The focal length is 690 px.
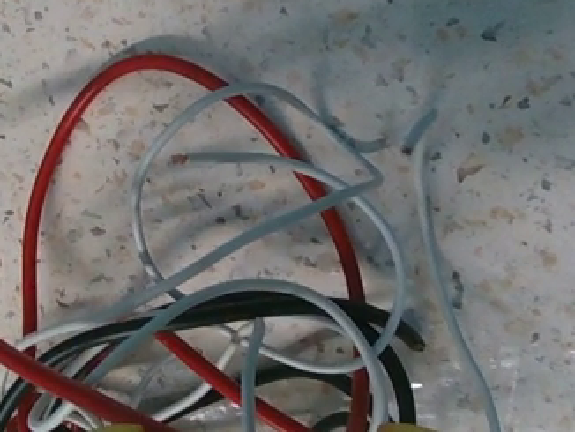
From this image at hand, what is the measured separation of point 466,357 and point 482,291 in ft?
0.048

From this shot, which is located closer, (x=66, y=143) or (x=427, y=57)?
(x=427, y=57)

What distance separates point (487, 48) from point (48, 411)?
0.113 metres

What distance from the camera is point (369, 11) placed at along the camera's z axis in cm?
13.0

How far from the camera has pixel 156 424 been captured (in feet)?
0.322

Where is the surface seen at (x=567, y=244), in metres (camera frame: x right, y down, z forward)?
(0.052, 0.005, 0.132)

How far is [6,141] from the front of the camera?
0.157m

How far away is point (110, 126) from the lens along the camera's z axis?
0.149 metres

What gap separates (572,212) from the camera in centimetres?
13.0

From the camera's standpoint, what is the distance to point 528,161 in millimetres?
130

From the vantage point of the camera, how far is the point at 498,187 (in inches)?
5.22

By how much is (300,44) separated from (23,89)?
0.213ft

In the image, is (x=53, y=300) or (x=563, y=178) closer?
(x=563, y=178)

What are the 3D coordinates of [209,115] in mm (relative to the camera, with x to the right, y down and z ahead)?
(-16, -21, 143)

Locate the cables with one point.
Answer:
(230, 304)

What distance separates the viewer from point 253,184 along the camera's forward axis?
145mm

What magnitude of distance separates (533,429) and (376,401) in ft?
0.113

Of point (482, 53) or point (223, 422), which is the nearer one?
point (482, 53)
